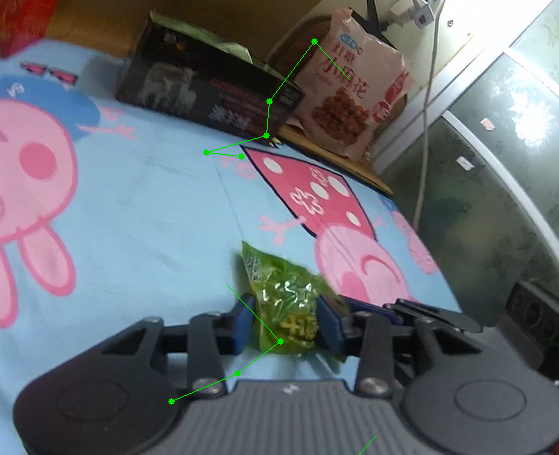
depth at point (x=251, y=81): 26.7 cm
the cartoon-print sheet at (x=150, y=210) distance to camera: 16.4 cm
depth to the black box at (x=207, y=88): 25.2 cm
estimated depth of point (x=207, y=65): 23.4 cm
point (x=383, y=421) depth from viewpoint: 4.6 cm
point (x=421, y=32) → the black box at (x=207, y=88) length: 52.4 cm
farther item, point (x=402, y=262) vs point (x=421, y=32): point (x=421, y=32)
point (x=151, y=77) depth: 21.6 cm
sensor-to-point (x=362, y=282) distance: 26.4 cm
